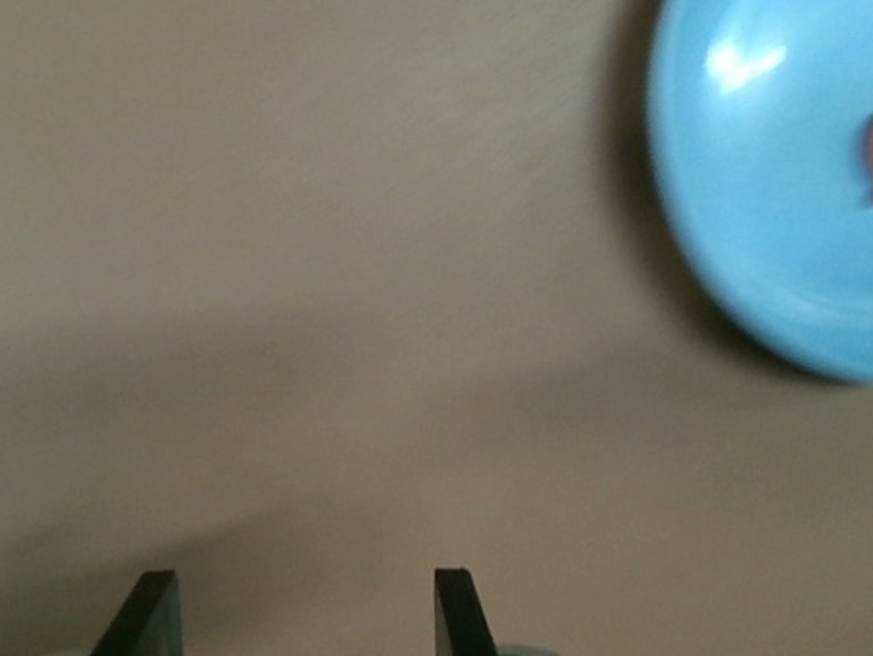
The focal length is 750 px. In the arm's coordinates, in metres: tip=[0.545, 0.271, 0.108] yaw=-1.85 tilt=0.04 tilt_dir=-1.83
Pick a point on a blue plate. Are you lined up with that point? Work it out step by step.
Blue plate: pixel (819, 8)
Spot straight below the gripper: (309, 455)
Gap right in the picture: about 0.184 m
Gap up in the picture: about 0.157 m
Picture right, in the arm's axes = (cos(yaw), sin(yaw)) = (cos(-1.85), sin(-1.85)) = (-0.276, -0.961)
Picture up, in the arm's axes = (-sin(yaw), cos(yaw)) = (0.961, -0.276)
Move = gap right * picture right + gap up * picture up = 0.184 * (-0.276, -0.961) + 0.157 * (0.961, -0.276) = (0.100, -0.220) m
Target = tip + move = (0.545, 0.271) + (0.100, -0.220) = (0.645, 0.051) m
Length of the move = sqrt(0.100^2 + (-0.220)^2) = 0.242 m
Lined up (within 0.02 m)? 0.242 >= 0.02, so no
